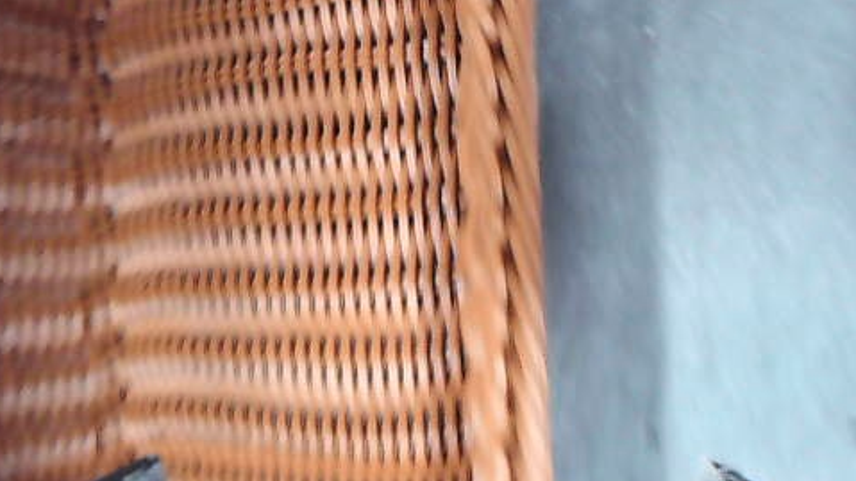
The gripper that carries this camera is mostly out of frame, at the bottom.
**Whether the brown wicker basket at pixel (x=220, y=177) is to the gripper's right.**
no

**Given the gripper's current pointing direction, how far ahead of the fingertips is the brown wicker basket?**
About 0.135 m along the axis.

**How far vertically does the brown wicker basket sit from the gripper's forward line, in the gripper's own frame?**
Offset is 0.024 m up.

